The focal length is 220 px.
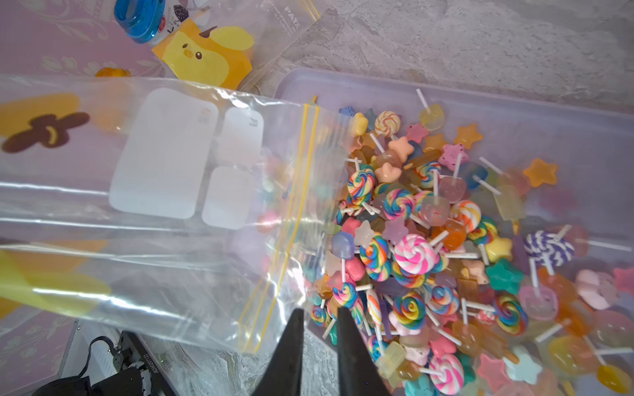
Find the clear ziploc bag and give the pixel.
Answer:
(164, 192)

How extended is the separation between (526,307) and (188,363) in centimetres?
43.3

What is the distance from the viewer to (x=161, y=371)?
37.5cm

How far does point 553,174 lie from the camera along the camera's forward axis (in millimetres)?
174

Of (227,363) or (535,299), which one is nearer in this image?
(535,299)

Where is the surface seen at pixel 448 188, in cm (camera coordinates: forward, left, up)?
(19.8, -11.7, 0.5)

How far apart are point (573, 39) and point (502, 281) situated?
196mm

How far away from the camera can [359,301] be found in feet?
0.655

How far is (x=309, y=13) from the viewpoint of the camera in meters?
0.273

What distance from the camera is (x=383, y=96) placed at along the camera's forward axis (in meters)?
0.247

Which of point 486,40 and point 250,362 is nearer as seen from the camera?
point 486,40

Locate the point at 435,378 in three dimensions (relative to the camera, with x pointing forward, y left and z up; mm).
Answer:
(182, -97, -141)

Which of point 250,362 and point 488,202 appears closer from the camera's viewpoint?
point 488,202

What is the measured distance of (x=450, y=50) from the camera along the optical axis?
225mm

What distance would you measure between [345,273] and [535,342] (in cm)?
14.6

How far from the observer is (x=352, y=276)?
0.636 feet

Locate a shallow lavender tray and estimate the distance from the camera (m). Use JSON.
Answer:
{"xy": [565, 113], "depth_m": 0.173}

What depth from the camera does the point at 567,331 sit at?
0.518 ft

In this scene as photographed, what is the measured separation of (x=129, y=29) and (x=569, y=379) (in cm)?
60.5
